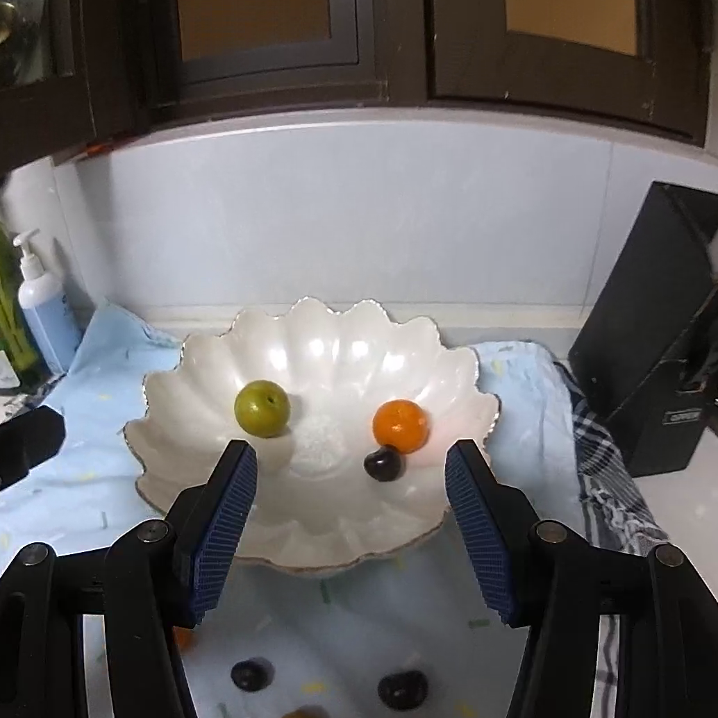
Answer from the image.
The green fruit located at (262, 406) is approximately 0.048m in width.
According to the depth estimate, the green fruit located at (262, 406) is 0.340m from the camera.
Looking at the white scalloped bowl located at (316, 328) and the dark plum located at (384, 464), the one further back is the white scalloped bowl.
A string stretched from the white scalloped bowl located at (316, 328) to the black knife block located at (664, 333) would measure 0.313m.
